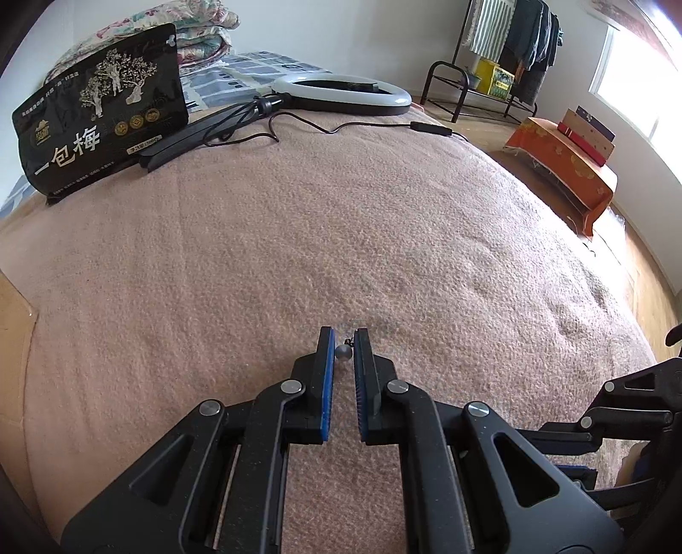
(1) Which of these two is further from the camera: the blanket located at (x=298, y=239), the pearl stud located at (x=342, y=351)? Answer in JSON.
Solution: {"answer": "blanket"}
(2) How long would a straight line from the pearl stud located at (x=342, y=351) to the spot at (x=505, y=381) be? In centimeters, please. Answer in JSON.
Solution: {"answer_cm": 10.3}
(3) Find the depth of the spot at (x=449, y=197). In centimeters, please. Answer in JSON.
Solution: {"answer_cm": 23.0}
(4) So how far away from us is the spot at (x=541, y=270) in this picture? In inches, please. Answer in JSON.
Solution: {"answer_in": 7.5}
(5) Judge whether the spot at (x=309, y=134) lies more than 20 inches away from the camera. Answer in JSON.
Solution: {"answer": false}
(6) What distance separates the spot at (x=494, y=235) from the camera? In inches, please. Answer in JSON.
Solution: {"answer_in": 8.1}
